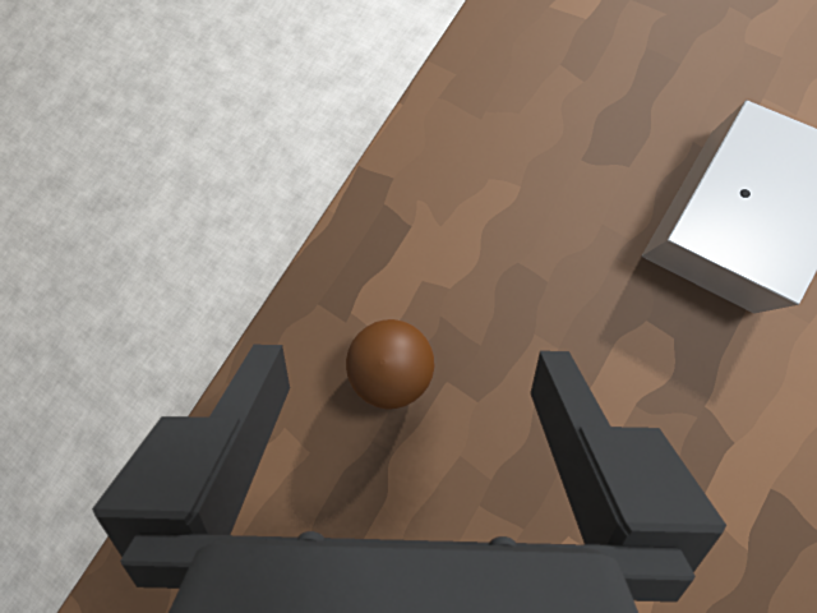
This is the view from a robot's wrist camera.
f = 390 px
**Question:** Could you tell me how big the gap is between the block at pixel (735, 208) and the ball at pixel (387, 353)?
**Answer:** 4.7 inches

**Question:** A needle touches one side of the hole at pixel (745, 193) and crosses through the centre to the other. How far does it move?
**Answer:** 0.2 inches

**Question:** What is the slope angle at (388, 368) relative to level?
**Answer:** 10 deg

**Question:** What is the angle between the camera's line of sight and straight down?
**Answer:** 12 deg

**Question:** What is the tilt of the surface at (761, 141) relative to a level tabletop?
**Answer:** 0 deg

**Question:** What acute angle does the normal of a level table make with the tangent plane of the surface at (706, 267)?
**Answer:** 1 deg

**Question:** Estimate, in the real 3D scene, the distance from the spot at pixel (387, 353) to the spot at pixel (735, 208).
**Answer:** 6.8 inches

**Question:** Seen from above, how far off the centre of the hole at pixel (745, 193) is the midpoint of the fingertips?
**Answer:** 6.7 inches

